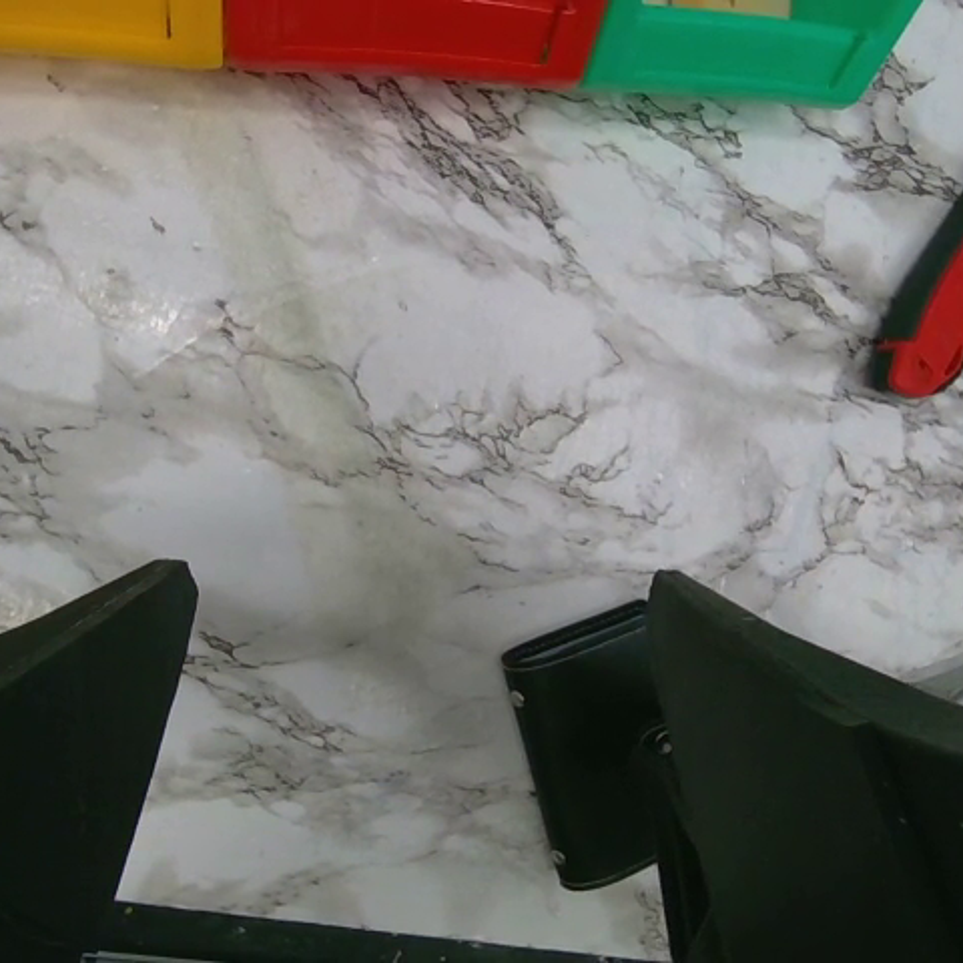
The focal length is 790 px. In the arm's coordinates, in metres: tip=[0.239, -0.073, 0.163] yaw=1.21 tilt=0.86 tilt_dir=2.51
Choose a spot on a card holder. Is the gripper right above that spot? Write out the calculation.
Card holder: at (580, 683)
Going straight down, the gripper lands at: (308, 519)
Error right in the image ≈ 0.104 m
Error up in the image ≈ -0.067 m
Image right, in the arm's axes = (cos(yaw), sin(yaw)) = (cos(1.21), sin(1.21)) = (0.353, 0.936)
Image up, in the arm's axes = (-sin(yaw), cos(yaw)) = (-0.936, 0.353)
Move = error right * image right + error up * image up = 0.104 * (0.353, 0.936) + (-0.067) * (-0.936, 0.353) = (0.099, 0.074) m
Goal = tip + move = (0.239, -0.073) + (0.099, 0.074) = (0.338, 0.001) m
Distance to move = sqrt(0.099^2 + 0.074^2) = 0.124 m
Lined up (within 0.02 m)? 0.124 >= 0.02, so no
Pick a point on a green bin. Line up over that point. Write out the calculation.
Green bin: at (821, 55)
Going straight down, the gripper lands at: (308, 519)
Error right in the image ≈ 0.185 m
Error up in the image ≈ 0.171 m
Image right, in the arm's axes = (cos(yaw), sin(yaw)) = (cos(1.21), sin(1.21)) = (0.353, 0.936)
Image up, in the arm's axes = (-sin(yaw), cos(yaw)) = (-0.936, 0.353)
Move = error right * image right + error up * image up = 0.185 * (0.353, 0.936) + 0.171 * (-0.936, 0.353) = (-0.095, 0.234) m
Goal = tip + move = (0.239, -0.073) + (-0.095, 0.234) = (0.144, 0.161) m
Distance to move = sqrt((-0.095)^2 + 0.234^2) = 0.253 m
Lined up already (within 0.02 m)? 0.253 >= 0.02, so no
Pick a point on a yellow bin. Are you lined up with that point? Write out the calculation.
Yellow bin: at (143, 41)
Going straight down, the gripper lands at: (308, 519)
Error right in the image ≈ -0.052 m
Error up in the image ≈ 0.150 m
Image right, in the arm's axes = (cos(yaw), sin(yaw)) = (cos(1.21), sin(1.21)) = (0.353, 0.936)
Image up, in the arm's axes = (-sin(yaw), cos(yaw)) = (-0.936, 0.353)
Move = error right * image right + error up * image up = -0.052 * (0.353, 0.936) + 0.150 * (-0.936, 0.353) = (-0.159, 0.004) m
Goal = tip + move = (0.239, -0.073) + (-0.159, 0.004) = (0.080, -0.069) m
Distance to move = sqrt((-0.159)^2 + 0.004^2) = 0.159 m
Lined up (within 0.02 m)? 0.159 >= 0.02, so no
